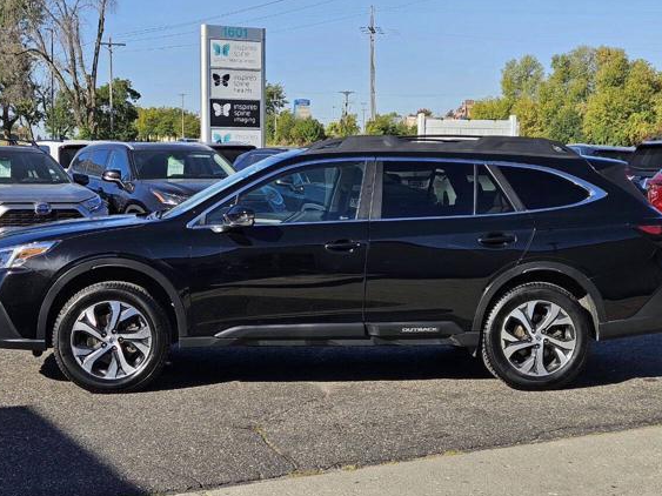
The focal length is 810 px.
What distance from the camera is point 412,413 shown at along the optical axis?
5.26 metres

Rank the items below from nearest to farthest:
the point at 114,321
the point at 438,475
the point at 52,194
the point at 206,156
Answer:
the point at 438,475 → the point at 114,321 → the point at 52,194 → the point at 206,156

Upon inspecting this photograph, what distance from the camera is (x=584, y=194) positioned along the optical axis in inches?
235

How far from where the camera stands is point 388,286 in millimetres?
5628

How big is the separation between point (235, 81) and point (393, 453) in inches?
878

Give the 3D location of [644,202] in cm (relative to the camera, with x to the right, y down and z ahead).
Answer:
(231, -33, 600)

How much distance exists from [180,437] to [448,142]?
9.65ft

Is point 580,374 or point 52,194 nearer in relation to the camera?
point 580,374

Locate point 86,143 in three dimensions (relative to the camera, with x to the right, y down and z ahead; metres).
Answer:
(-4.96, -2.11, 16.43)

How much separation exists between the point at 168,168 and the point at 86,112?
34832 mm

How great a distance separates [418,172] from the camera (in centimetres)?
588

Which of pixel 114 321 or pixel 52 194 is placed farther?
pixel 52 194

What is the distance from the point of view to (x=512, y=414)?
5.29 m

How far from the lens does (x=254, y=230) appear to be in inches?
220

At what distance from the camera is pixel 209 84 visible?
83.0ft

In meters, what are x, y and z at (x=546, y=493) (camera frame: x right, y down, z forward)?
(1.08, 1.23, 4.10)

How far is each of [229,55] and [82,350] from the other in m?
21.1

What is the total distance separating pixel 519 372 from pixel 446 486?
1.81 metres

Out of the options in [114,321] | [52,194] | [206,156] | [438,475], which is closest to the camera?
[438,475]

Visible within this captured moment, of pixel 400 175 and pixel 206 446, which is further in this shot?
pixel 400 175

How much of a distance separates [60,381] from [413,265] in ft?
8.66

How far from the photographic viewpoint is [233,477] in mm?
4180

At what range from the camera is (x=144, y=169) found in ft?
39.1
